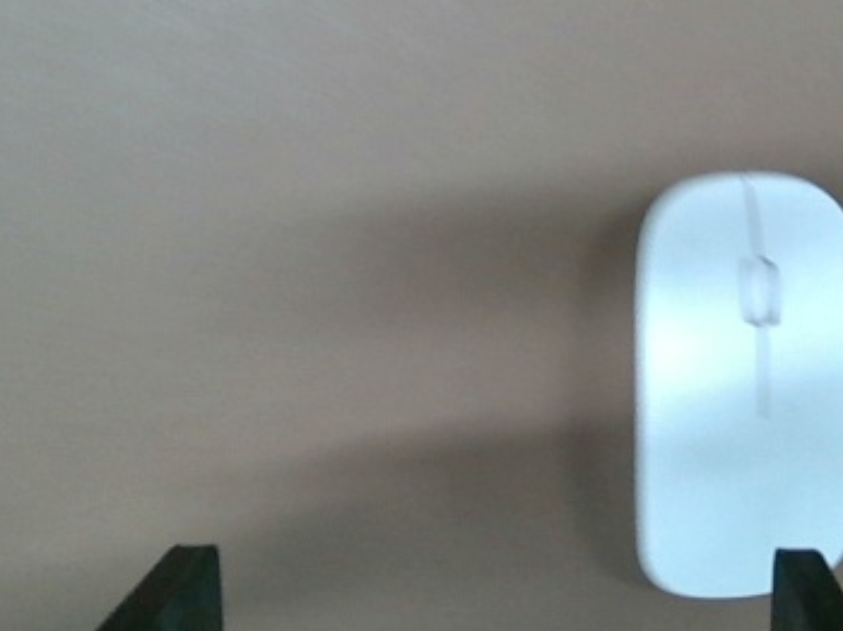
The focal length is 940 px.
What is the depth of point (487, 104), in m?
0.23
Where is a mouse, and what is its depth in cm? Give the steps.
Position in the image: (755, 405)
Edges: (752, 172), (752, 596)
Size in pixels = 596 - 172 = 424 px
True size: about 11.1 cm
Distance from the camera = focal length * true size / size in pixels = 940 * 11.1 / 424 = 24.6 cm
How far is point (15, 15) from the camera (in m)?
0.21
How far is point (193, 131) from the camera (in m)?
0.22
